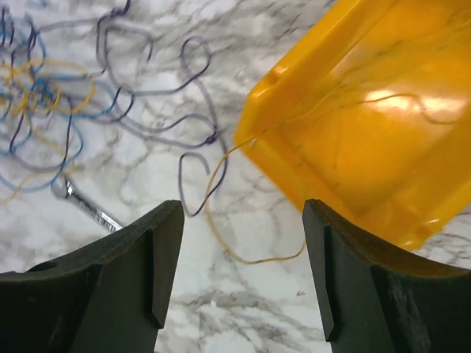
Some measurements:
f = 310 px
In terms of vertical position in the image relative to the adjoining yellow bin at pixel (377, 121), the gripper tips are further down.
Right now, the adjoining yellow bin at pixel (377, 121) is 0.134 metres from the gripper tips.
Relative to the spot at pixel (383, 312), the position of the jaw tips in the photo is higher.
